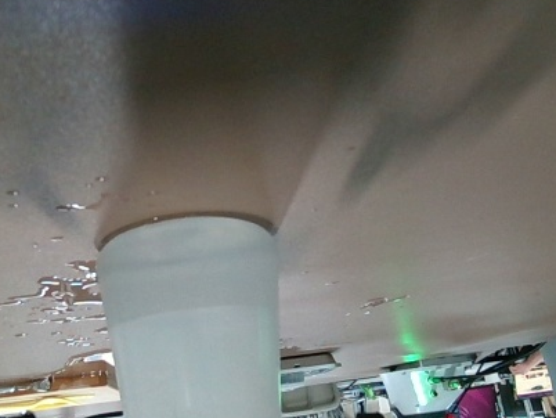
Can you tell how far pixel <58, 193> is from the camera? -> around 152 mm
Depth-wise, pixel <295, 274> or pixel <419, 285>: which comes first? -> pixel <295, 274>
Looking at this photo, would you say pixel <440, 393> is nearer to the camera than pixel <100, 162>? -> no
